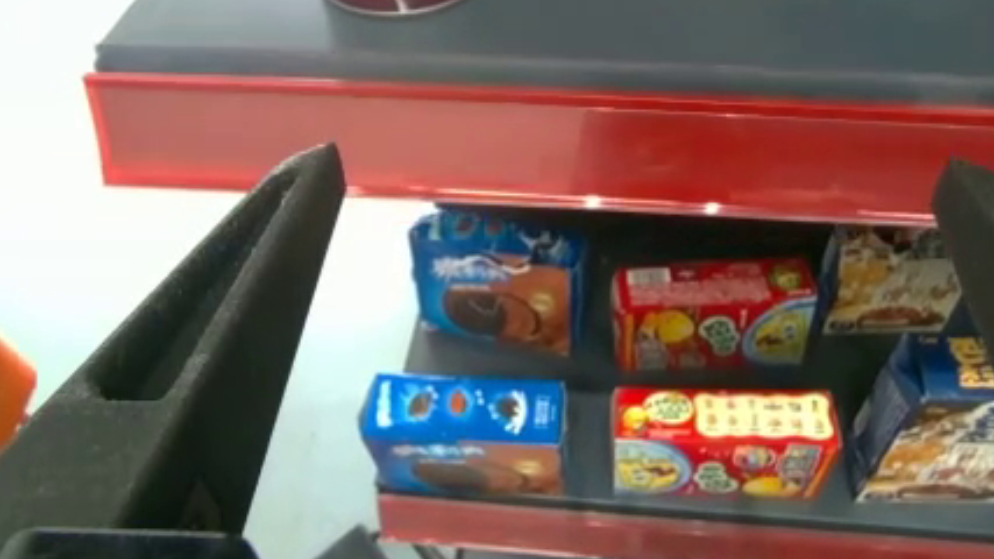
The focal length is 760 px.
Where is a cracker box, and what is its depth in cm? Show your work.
Location: (704, 441)
Edge pixels: (614, 440), (838, 445)
Size in the image = √((838 − 614)² + (445 − 440)²) = 224 px
Physical size ≈ 14.6 cm
Distance from the camera = focal length × physical size ÷ size in the image = 760 × 14.6 ÷ 224 = 49.5 cm
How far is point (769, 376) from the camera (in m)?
0.609
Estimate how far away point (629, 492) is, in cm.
54.9
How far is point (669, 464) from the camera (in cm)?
51.9
